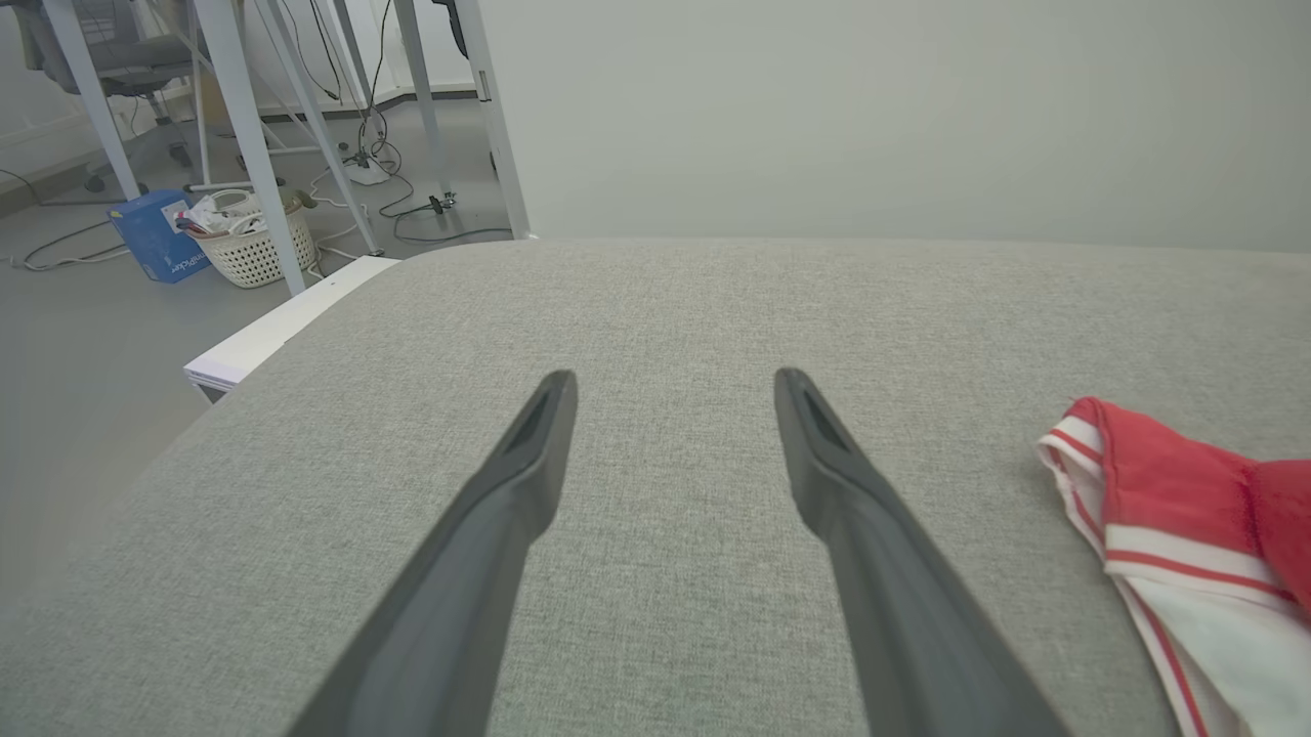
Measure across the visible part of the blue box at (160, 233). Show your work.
True span ≈ 23.6 cm
Edges: (143, 193), (181, 279)
Apparent span = sqrt((181 - 143)^2 + (279 - 193)^2) = 94 px
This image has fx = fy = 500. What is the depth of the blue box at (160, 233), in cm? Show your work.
Depth = focal length * true span / apparent span = 500 * 23.6 / 94 = 125.5 cm
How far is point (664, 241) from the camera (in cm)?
42.7
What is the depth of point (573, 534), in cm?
20.1
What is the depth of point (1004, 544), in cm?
18.1
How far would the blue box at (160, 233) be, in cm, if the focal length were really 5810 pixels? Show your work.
Depth = focal length * true span / apparent span = 5810 * 23.6 / 94 = 1458.7 cm
